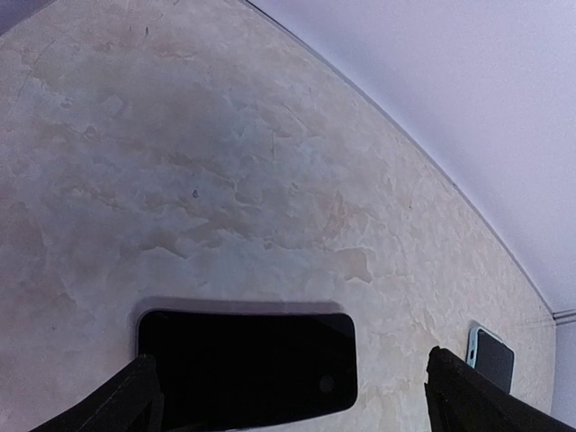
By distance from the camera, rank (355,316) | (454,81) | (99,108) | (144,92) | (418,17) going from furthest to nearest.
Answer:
(454,81) → (418,17) → (355,316) → (144,92) → (99,108)

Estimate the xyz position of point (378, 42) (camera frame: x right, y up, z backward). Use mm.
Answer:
(97, 189, -302)

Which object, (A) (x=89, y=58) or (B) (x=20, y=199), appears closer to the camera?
(B) (x=20, y=199)

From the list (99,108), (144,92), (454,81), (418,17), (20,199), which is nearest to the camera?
(20,199)

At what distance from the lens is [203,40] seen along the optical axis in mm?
237

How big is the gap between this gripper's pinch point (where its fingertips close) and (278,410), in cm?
9.9

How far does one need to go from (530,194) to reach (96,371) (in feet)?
1.80

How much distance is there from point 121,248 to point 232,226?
0.07 meters

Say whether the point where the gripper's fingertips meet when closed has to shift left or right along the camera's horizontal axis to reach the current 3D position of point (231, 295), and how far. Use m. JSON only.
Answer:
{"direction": "left", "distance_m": 0.036}

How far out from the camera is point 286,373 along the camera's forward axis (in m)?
0.18

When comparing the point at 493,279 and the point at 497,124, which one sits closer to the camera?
the point at 497,124

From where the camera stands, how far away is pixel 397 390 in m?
0.23

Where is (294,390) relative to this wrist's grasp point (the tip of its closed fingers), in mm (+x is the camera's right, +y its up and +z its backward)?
(2, -57, -83)

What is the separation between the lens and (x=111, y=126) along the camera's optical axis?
0.17 m

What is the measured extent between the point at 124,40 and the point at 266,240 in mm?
188

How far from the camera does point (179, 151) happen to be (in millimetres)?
197

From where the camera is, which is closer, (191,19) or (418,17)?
(191,19)

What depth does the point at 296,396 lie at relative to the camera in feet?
0.58

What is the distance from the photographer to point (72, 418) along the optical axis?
5.3cm

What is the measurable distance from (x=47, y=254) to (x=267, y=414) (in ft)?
0.51

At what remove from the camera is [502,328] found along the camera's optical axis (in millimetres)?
384

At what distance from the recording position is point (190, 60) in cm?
22.3

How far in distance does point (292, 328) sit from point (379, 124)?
0.25 m

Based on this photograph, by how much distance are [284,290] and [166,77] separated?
0.572 ft

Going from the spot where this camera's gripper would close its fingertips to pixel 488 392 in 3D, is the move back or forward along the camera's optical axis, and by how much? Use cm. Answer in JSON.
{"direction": "back", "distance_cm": 3.3}

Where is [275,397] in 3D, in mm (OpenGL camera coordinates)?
(-8, -108, -170)

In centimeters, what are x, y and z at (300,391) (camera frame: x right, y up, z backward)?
(0.7, -10.9, -17.9)
